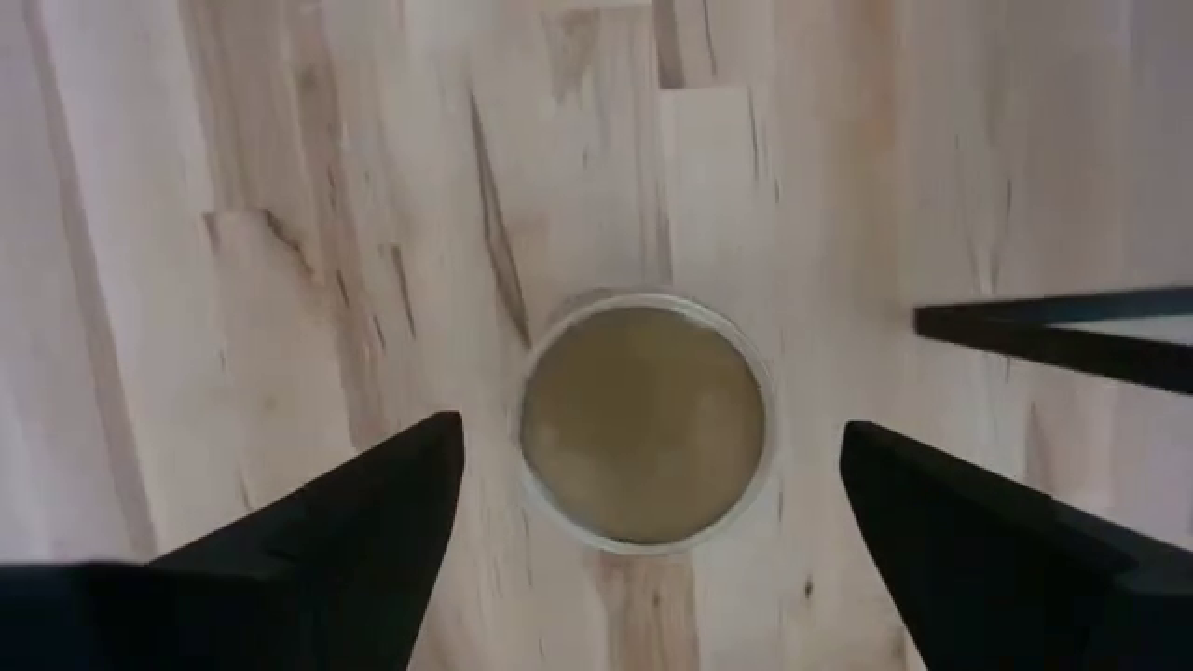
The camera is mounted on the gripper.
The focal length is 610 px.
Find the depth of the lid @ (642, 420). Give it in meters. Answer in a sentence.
The lid @ (642, 420) appears at a camera distance of 0.131 m.
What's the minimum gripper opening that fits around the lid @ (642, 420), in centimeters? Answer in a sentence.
The width across the lid @ (642, 420) works out to 5.5 cm.
